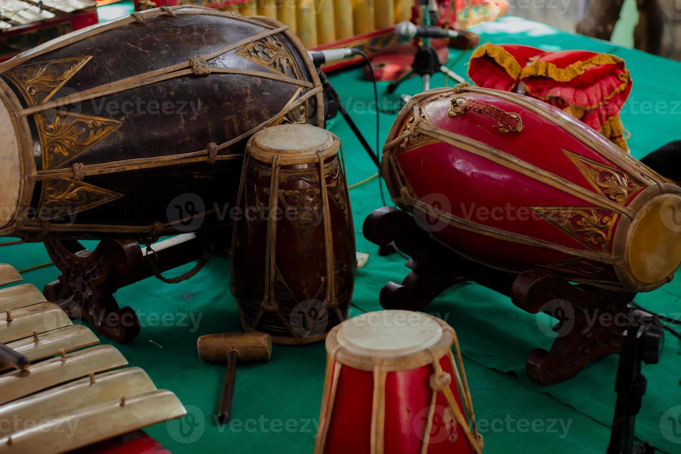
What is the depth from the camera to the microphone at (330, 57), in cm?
278.5
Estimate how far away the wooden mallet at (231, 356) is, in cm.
218.9
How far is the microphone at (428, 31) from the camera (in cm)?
369.9
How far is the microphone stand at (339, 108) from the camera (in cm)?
269.5
